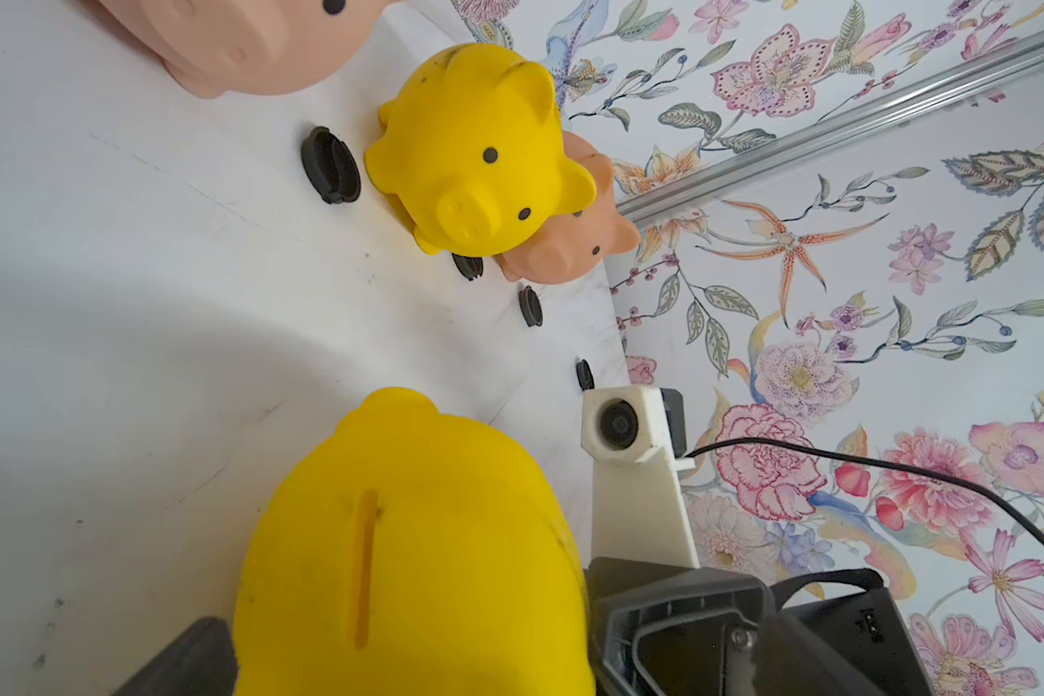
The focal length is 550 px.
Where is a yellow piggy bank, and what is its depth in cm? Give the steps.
Pixel: (474, 165)
Edges: (394, 196), (556, 106)
Size in pixels = √((556 − 394)² + (196 − 106)²) = 185 px
Actual size ≈ 9.4 cm
Distance from the camera = focal length × actual size ÷ size in pixels = 550 × 9.4 ÷ 185 = 27.9 cm
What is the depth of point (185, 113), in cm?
19.8
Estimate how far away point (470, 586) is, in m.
0.12
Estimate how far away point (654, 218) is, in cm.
93.2
